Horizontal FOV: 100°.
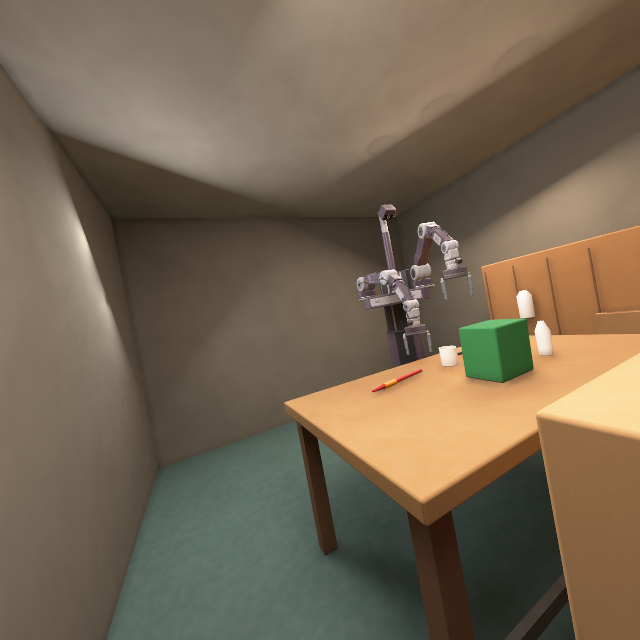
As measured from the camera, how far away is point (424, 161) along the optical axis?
8.075 feet

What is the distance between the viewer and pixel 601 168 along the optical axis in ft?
6.465

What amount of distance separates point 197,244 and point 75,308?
61.70 inches

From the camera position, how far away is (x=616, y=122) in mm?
1869

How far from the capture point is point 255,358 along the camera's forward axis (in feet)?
9.511

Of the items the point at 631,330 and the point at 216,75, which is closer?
the point at 216,75

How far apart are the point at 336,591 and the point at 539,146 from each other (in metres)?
3.370

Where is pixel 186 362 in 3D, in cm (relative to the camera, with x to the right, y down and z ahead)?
(-131.4, 41.8, 261.9)

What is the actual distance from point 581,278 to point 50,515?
3042 millimetres

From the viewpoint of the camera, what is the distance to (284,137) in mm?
1805

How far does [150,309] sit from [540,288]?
3.377m

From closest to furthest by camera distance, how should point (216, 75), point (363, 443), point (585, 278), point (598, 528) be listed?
point (598, 528) < point (363, 443) < point (216, 75) < point (585, 278)

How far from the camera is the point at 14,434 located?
77.7cm

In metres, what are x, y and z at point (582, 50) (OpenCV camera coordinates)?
(1.521, -1.562, 1.542)

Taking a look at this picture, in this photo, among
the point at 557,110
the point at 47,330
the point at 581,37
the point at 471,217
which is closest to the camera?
the point at 47,330

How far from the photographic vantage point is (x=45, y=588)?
785 mm

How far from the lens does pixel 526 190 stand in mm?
2408

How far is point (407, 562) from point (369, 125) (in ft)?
8.165

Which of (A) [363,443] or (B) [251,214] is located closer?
(A) [363,443]

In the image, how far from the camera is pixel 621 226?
1.930 m

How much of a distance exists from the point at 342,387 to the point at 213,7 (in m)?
1.679

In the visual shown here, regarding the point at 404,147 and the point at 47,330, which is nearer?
the point at 47,330

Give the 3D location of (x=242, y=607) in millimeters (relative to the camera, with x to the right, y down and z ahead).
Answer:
(-316, 1171, 1084)
